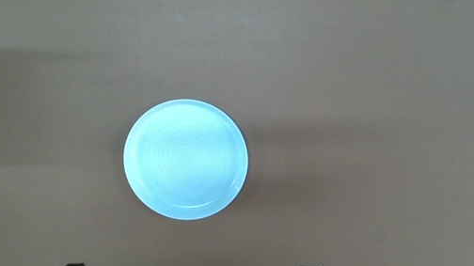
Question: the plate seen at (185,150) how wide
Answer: My estimate is 7.1 inches.

